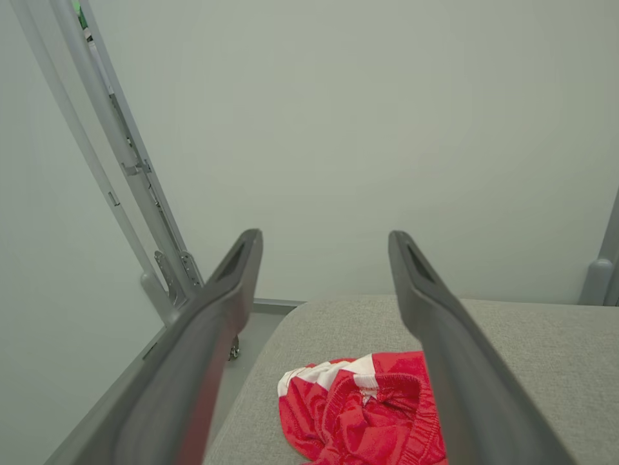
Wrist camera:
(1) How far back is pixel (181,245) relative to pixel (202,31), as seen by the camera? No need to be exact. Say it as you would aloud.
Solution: Thirty-five centimetres.
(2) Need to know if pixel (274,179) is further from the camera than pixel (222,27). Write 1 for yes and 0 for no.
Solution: 1
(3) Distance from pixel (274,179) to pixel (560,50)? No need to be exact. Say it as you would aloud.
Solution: Fifty-five centimetres.
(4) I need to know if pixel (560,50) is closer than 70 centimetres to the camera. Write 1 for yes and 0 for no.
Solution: 1
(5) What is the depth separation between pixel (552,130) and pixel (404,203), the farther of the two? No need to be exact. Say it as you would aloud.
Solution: Fifteen centimetres.
